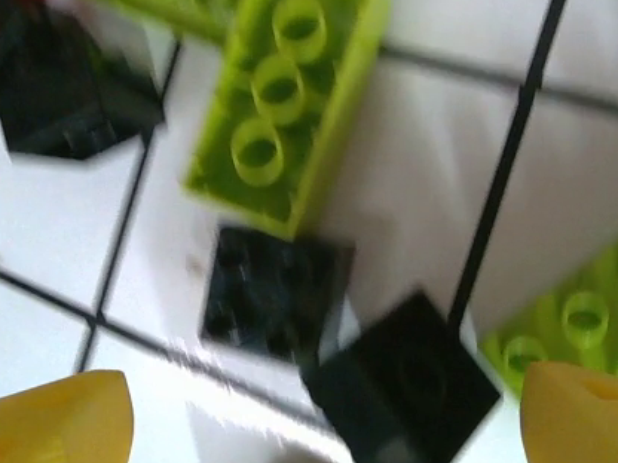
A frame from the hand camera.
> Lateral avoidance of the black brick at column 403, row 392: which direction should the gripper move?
left
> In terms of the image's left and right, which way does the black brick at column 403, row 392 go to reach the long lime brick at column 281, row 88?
left
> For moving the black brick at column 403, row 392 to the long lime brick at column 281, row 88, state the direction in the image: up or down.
up
